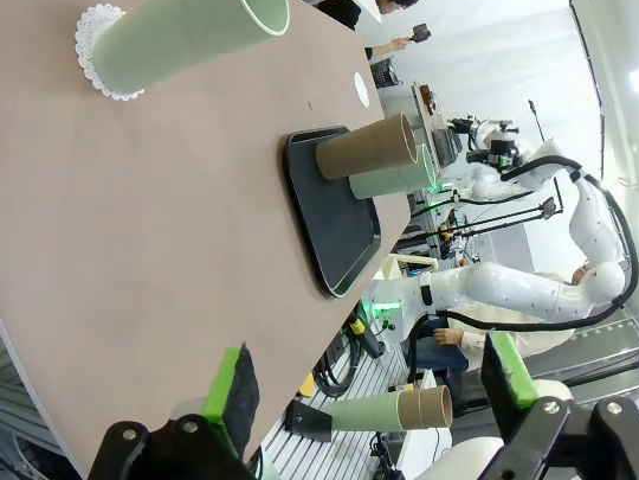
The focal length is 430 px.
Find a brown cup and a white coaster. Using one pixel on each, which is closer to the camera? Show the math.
Brown cup: at (382, 145), depth ~ 66.8 cm
White coaster: at (98, 17), depth ~ 30.5 cm
Comparison: 30.5 < 66.8
Closer: white coaster
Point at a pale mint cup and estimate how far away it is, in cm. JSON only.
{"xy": [414, 177], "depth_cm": 79.8}
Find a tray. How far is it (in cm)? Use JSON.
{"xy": [340, 228], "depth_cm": 73.6}
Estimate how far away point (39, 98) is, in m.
0.241
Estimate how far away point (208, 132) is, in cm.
44.8
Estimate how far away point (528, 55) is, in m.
3.076
